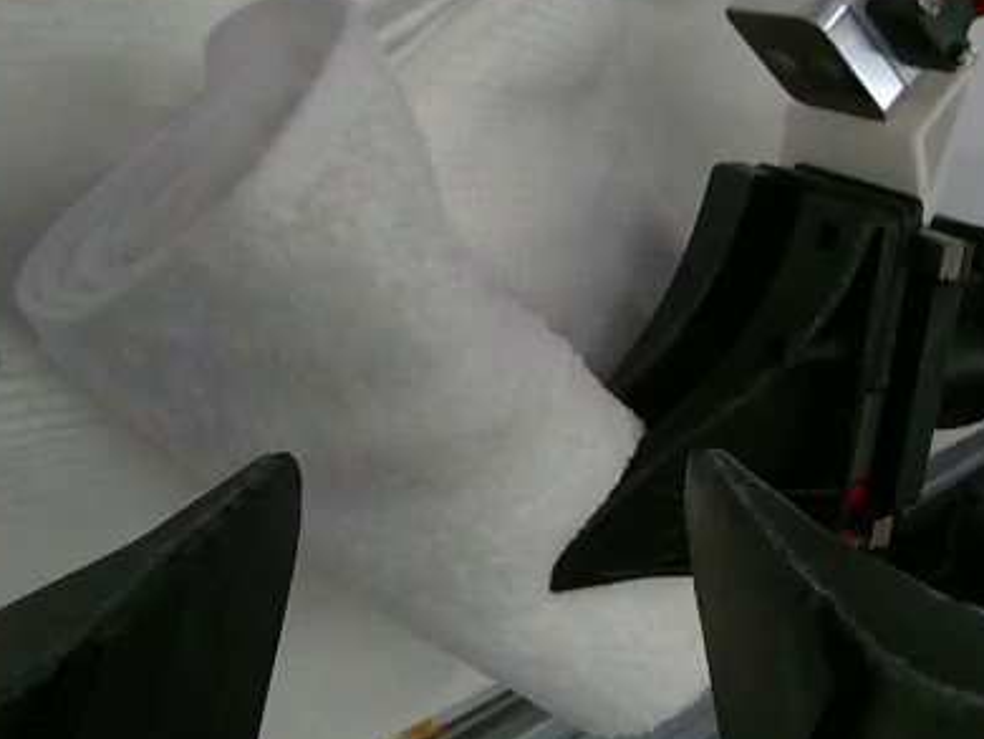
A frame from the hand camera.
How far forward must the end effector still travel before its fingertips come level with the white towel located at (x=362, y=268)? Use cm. 4.3
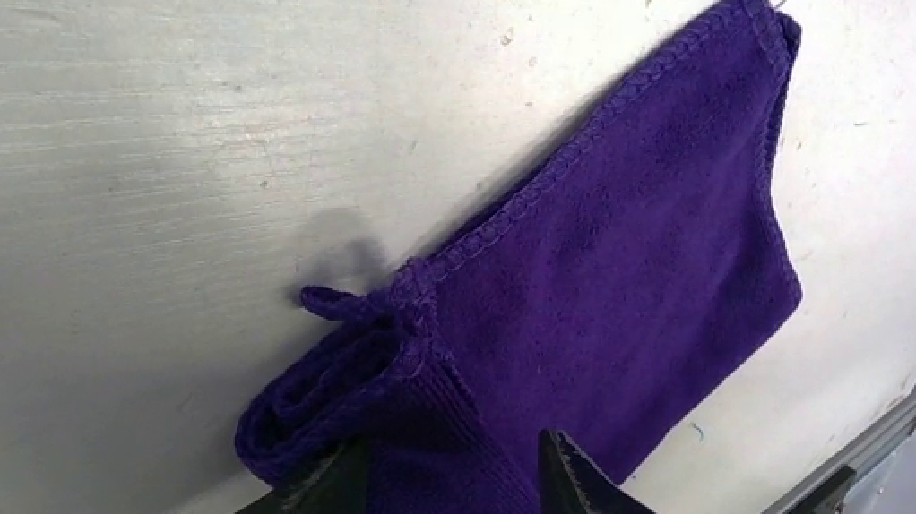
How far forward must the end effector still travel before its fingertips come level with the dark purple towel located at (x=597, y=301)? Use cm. 5.3
